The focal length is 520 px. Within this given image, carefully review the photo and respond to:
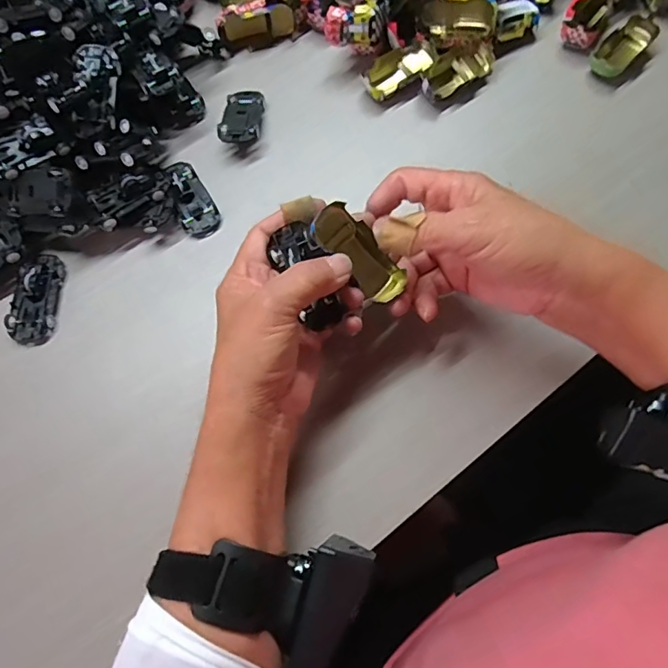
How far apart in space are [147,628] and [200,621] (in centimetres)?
2.8

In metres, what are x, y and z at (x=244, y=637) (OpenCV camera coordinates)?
(-0.042, 0.142, 0.241)

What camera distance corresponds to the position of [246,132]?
39.4cm

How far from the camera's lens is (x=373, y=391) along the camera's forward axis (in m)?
0.340

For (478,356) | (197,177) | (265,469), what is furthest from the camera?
(197,177)

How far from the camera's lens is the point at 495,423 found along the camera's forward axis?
323mm

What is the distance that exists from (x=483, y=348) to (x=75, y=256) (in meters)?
0.298

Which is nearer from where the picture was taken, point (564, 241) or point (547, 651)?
point (547, 651)

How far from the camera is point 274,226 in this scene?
31.3cm

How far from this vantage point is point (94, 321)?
14.36 inches

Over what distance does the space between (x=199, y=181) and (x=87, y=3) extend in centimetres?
16.5

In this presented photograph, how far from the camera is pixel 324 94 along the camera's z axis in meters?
0.424

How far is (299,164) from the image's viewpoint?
411mm

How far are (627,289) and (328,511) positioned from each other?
19.9 cm

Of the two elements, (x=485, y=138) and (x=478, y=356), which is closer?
(x=478, y=356)

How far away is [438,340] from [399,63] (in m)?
0.245

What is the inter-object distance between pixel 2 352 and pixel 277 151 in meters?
0.248

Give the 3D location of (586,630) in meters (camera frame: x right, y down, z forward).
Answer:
(0.101, 0.118, 0.207)

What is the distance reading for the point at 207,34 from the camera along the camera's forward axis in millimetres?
419

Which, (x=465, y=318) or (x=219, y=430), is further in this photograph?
(x=465, y=318)

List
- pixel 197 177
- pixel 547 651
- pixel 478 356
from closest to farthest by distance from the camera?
pixel 547 651, pixel 478 356, pixel 197 177

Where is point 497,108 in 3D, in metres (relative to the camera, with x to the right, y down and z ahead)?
(0.133, -0.183, 0.420)

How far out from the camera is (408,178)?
305mm
